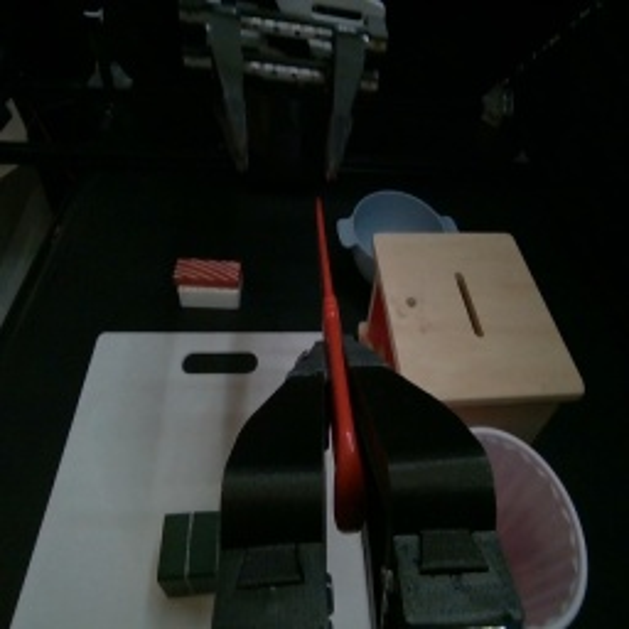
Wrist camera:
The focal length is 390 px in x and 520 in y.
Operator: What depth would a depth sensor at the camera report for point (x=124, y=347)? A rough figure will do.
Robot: 414 millimetres
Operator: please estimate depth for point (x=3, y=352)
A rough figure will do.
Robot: 397 millimetres
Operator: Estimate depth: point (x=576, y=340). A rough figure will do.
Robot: 484 millimetres
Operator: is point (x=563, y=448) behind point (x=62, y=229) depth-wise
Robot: no
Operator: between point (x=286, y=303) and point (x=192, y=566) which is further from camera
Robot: point (x=286, y=303)
